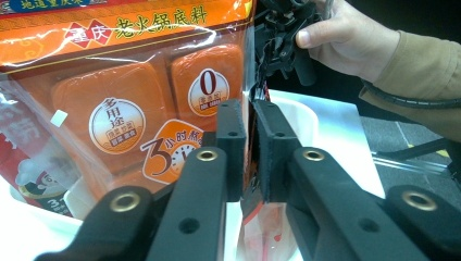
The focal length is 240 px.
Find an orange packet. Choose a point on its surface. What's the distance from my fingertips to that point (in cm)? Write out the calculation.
Where the fingertips would meet: at (240, 120), depth ≈ 10.8 cm
Orange packet: at (124, 109), depth ≈ 14.9 cm
Forward = object depth − fingertip depth = 14.9 − 10.8 = 4.1 cm
Right of the fingertips ≈ -7.2 cm
Down from the fingertips ≈ -0.9 cm
Distance = √(forward² + right² + down²) = √(4.1² + (-7.2)² + (-0.9)²) = 8.3 cm
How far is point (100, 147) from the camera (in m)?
0.146
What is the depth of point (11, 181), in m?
0.162
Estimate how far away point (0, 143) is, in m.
0.148
